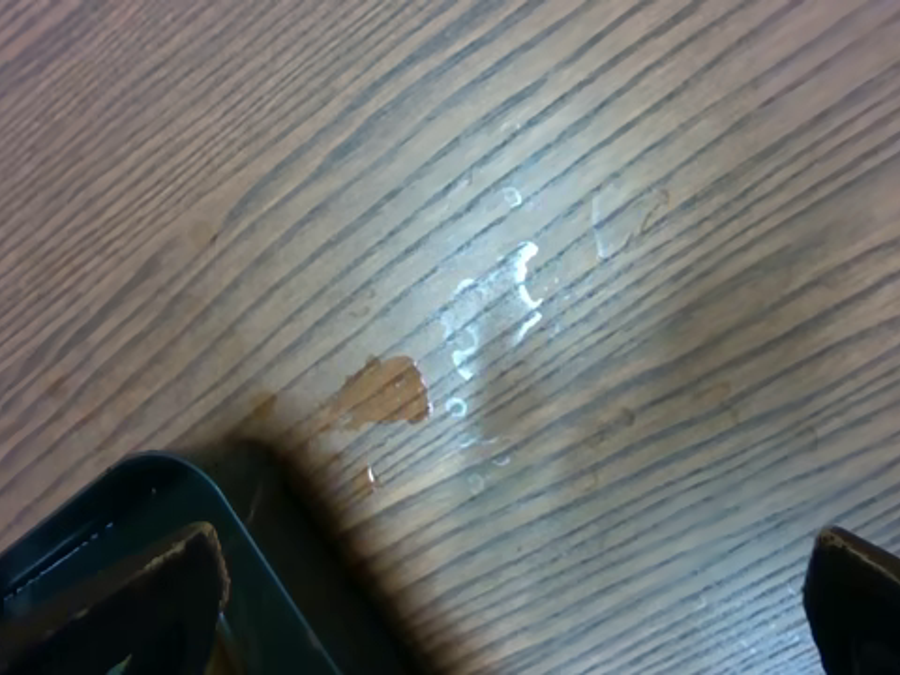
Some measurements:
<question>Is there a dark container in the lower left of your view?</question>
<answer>Yes, there is.</answer>
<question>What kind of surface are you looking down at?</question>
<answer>I'm looking down at a brown wooden or wood-look surface.</answer>
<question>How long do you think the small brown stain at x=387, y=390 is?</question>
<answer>I make the small brown stain at x=387, y=390 about 3.4 cm.</answer>
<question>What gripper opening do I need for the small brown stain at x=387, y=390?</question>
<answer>I'd estimate 2.1 cm.</answer>
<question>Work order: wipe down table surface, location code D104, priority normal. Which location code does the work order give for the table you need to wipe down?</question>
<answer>The work order gives location code D104.</answer>
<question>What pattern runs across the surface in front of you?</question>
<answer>Dark wood-grain lines</answer>
